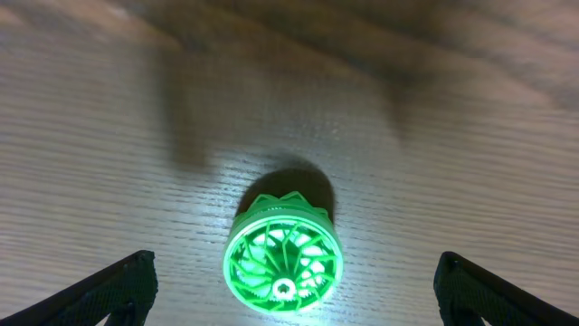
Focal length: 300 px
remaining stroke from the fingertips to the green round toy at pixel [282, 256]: 1.9 cm.
